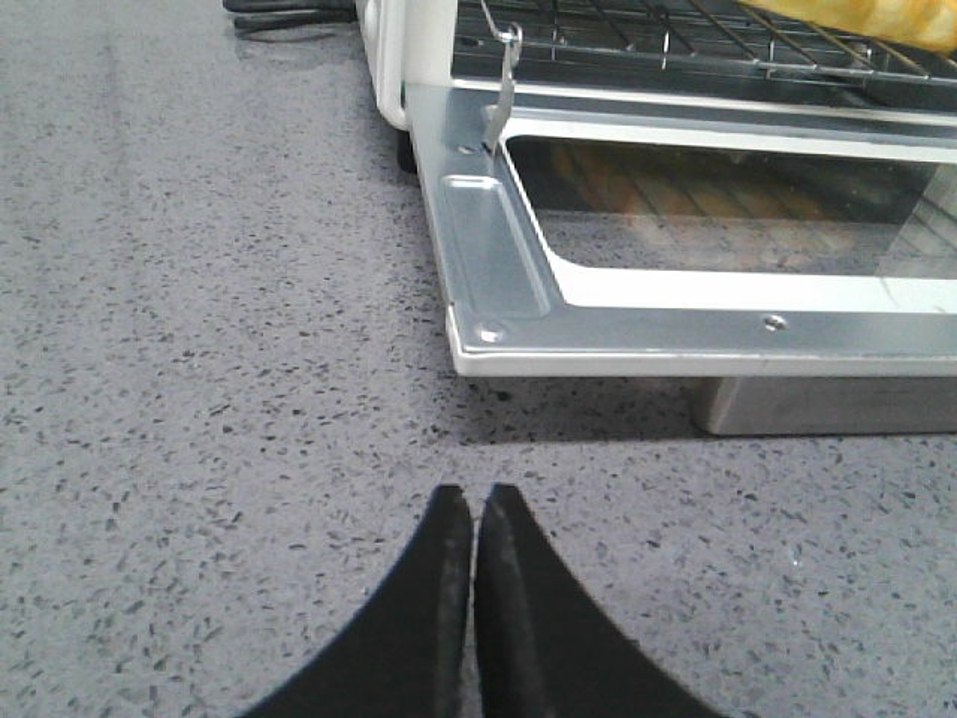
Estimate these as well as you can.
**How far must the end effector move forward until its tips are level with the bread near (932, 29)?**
21.3 cm along the approach axis.

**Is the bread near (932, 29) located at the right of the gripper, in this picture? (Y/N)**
Y

